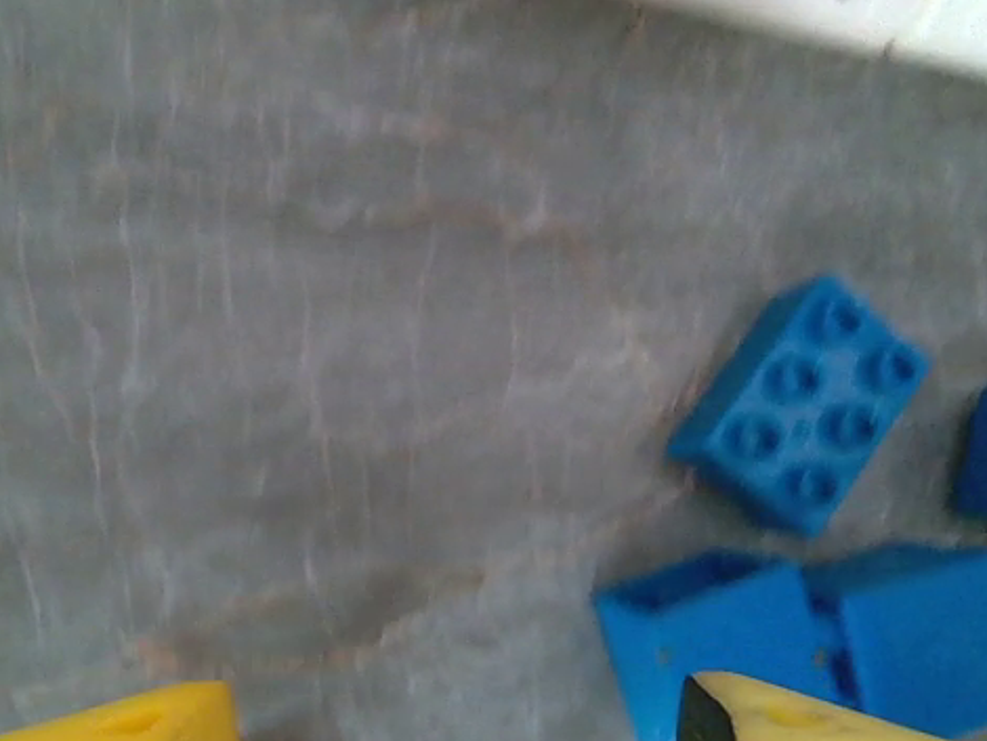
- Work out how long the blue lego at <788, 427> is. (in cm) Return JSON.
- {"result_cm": 4.9}
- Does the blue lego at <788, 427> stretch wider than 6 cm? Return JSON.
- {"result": false}
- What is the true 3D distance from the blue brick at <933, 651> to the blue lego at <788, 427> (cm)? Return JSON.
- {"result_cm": 5.1}
